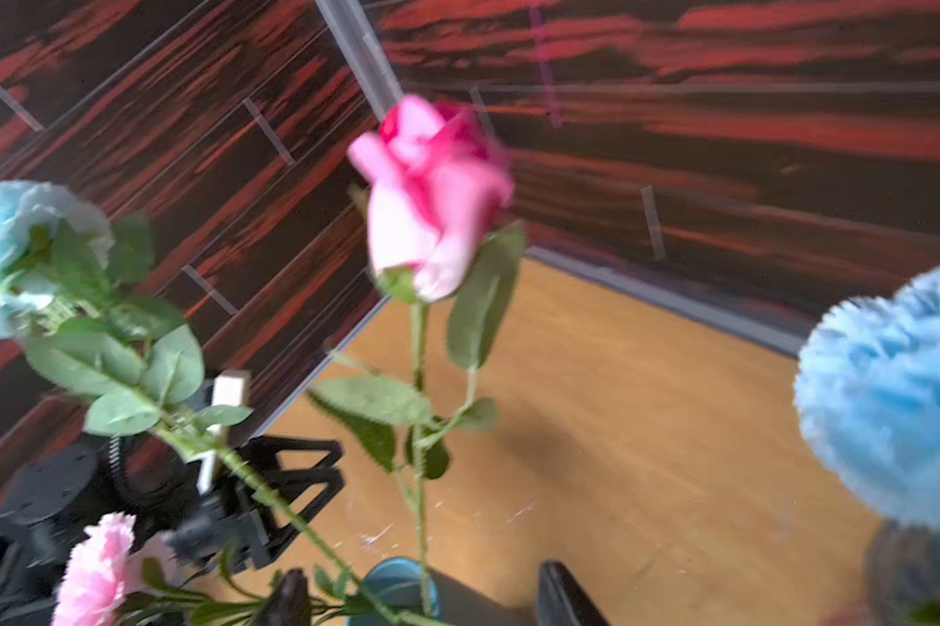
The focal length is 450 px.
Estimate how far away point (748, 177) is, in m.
0.399
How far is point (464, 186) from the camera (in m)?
0.133
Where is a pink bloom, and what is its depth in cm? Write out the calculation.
Pixel: (433, 166)
Endpoints: (351, 145), (488, 231)
Apparent span = √((488 − 351)² + (231 − 145)²) = 162 px
Actual span ≈ 4.8 cm
Distance = focal length × actual span ÷ apparent span = 450 × 4.8 ÷ 162 = 13.3 cm
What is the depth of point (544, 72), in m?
0.486
